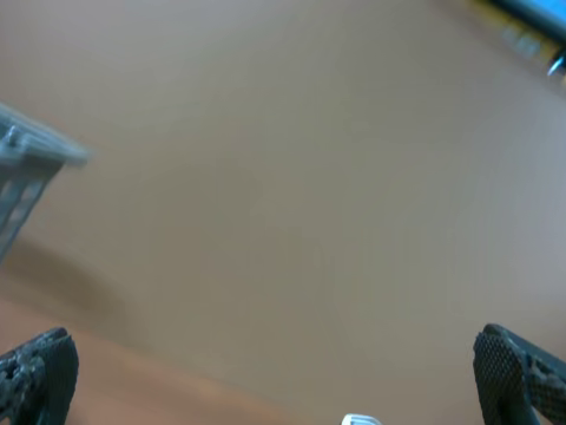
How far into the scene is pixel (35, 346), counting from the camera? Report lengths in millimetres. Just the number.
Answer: 79
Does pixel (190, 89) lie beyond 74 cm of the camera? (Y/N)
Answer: N
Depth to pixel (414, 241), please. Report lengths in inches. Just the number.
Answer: 26.6
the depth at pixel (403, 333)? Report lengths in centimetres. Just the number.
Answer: 69.3
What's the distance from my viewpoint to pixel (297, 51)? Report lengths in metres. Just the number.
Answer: 0.600
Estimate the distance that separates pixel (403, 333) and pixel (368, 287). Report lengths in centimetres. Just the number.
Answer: 11.4
